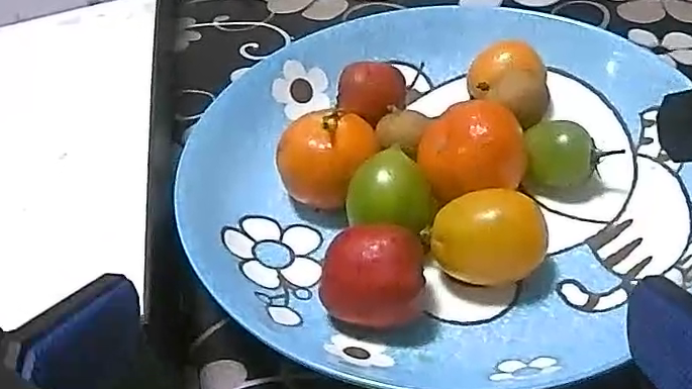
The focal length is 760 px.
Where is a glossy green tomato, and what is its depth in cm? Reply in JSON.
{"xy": [389, 190], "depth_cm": 25.5}
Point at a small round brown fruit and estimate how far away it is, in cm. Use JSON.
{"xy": [400, 131], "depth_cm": 29.4}
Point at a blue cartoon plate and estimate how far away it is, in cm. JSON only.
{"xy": [653, 218], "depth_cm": 26.7}
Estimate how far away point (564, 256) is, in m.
0.261
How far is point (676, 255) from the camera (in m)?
0.243
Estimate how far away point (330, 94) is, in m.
0.335
